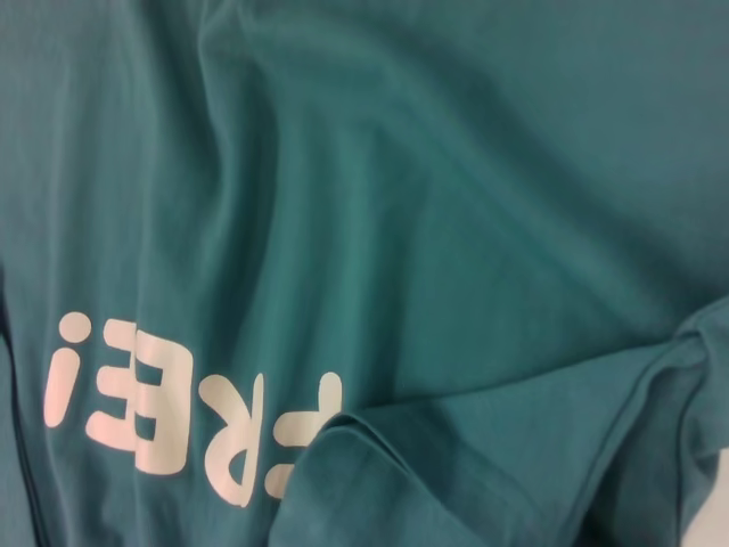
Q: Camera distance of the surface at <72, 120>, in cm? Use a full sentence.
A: The surface at <72, 120> sits 31.7 cm from the camera.
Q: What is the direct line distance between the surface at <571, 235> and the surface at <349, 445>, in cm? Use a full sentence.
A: Measured in 3D, the distance from the surface at <571, 235> to the surface at <349, 445> is 10.4 cm.
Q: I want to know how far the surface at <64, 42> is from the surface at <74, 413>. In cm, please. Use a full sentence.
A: The Euclidean distance from the surface at <64, 42> to the surface at <74, 413> measures 16.9 cm.
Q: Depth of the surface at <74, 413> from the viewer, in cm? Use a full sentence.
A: From the viewpoint of this photo, the surface at <74, 413> is 30.7 cm away.
